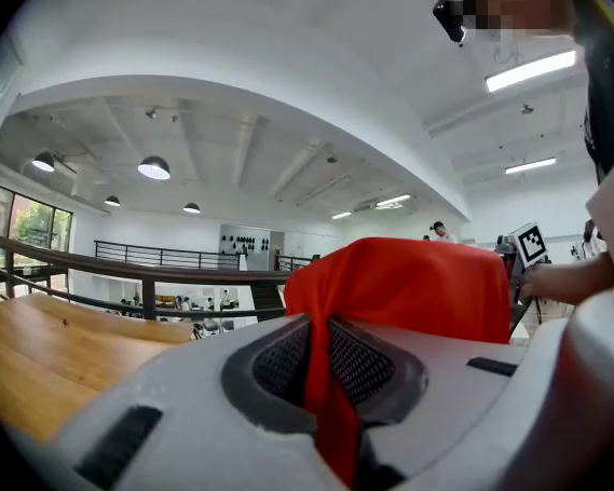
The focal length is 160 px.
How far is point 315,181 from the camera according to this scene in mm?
5458

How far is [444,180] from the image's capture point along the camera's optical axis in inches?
96.52

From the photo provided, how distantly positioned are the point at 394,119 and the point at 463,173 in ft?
10.66

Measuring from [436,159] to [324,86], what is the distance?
263.9 cm

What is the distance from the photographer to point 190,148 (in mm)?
3502

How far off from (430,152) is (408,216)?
338.5 centimetres

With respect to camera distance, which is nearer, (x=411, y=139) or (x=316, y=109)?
(x=316, y=109)

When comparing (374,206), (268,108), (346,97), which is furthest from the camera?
(374,206)

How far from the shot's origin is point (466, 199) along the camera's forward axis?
3.35m

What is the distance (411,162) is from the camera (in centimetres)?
182.0

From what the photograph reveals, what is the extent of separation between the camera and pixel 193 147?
354.9cm

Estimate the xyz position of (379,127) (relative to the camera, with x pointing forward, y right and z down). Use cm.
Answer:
(153.3, 84.4, -139.0)

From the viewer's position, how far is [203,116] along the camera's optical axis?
2.54 metres

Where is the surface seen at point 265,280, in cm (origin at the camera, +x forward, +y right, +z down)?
(97.8, -25.1, 21.2)

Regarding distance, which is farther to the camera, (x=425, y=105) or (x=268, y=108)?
(x=425, y=105)

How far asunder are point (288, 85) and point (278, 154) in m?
3.40

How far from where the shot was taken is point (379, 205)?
5204mm

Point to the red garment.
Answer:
(404, 284)
